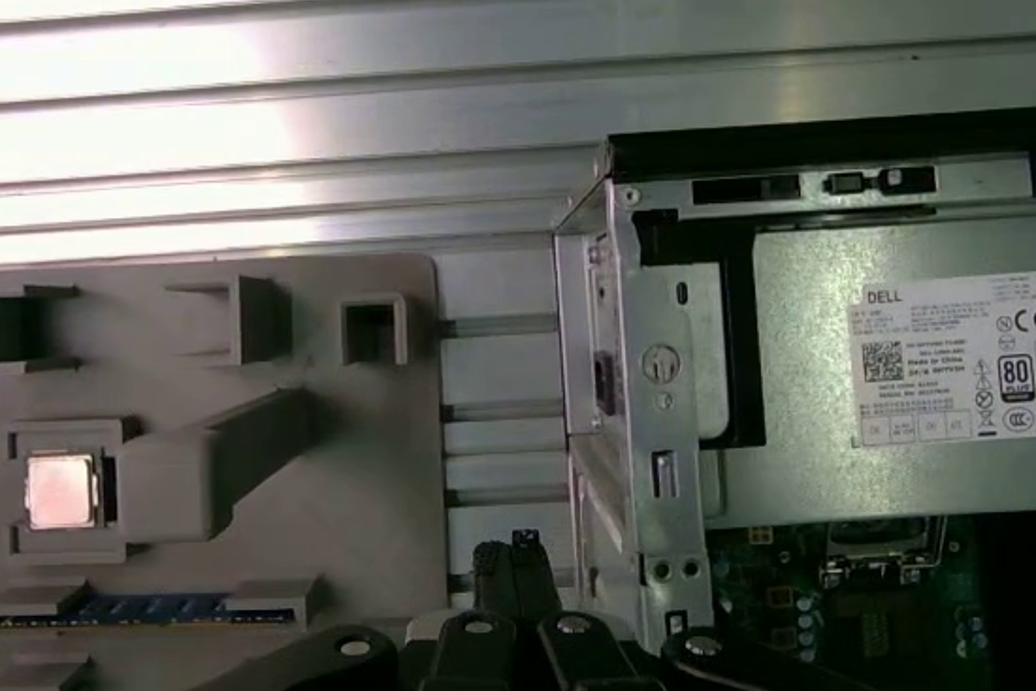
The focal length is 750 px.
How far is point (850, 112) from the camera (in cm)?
35.3
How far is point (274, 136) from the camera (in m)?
0.360
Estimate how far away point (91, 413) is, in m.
0.351
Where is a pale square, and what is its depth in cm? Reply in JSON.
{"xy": [63, 490], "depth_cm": 33.7}
